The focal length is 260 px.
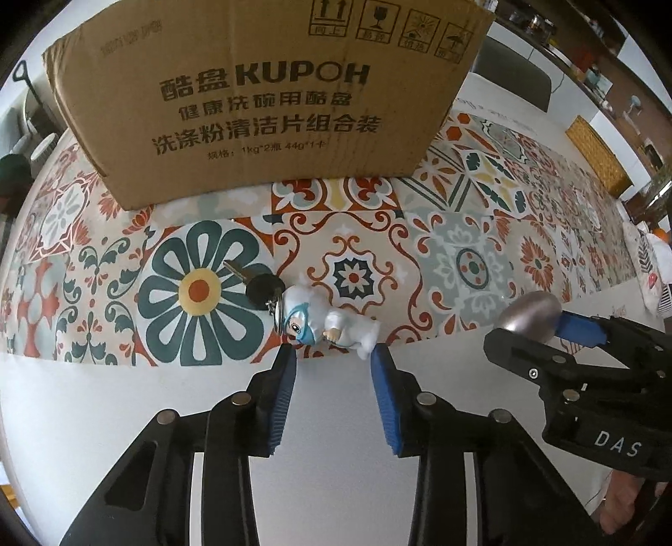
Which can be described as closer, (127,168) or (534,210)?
(127,168)

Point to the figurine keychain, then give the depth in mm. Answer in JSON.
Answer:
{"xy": [323, 321], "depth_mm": 118}

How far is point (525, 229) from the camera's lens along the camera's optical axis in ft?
0.650

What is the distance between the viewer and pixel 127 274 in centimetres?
13.1

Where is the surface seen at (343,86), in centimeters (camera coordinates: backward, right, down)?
(-10.4, 0.5, -10.2)

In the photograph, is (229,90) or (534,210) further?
(534,210)

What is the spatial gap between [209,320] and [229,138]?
0.104m

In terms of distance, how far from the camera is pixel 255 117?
11.2cm

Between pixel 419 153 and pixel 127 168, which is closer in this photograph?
pixel 127 168

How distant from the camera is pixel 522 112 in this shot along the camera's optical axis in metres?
0.377

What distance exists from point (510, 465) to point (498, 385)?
0.115m

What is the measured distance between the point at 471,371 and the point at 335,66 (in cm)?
18.8

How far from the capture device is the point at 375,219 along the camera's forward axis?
170 mm

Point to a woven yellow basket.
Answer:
(598, 155)

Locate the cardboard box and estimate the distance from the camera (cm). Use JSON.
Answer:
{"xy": [269, 100], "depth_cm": 10.4}

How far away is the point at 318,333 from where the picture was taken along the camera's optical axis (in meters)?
0.117

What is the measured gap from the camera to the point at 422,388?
13.2 centimetres

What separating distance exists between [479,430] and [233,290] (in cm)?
13.4

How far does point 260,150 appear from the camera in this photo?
0.136 m

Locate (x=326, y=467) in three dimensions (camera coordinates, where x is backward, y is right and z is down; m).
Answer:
(-0.110, -0.004, 0.094)
